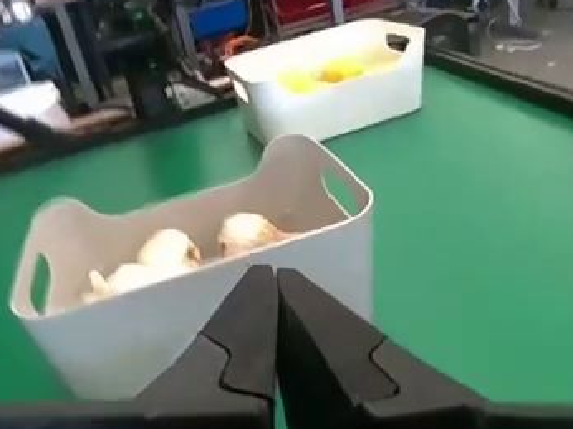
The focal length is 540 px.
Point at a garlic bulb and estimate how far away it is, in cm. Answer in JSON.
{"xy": [247, 232], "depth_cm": 35.6}
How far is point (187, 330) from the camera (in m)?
0.270
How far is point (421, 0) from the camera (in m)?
3.593
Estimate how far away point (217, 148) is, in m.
0.619
